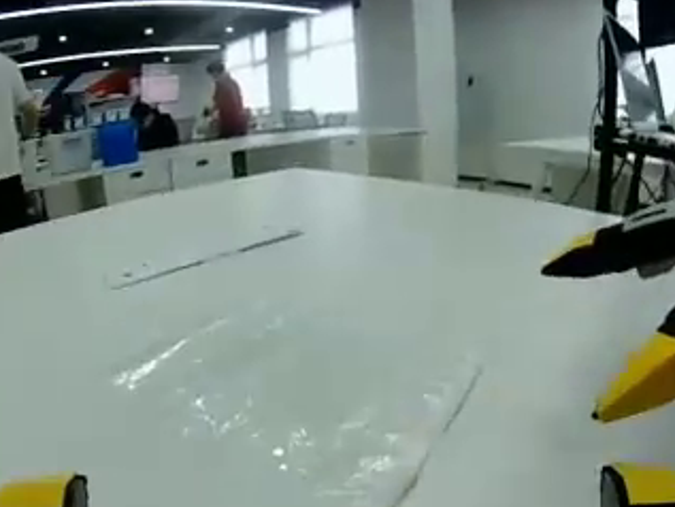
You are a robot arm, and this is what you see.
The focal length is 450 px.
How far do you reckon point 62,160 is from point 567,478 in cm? 290.9 cm.
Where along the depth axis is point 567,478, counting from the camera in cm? 20.0 cm.
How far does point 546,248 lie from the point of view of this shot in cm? 56.9 cm.
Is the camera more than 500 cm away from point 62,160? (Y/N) N.
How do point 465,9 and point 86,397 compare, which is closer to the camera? Point 86,397.
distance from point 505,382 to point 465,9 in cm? 533.7 cm.
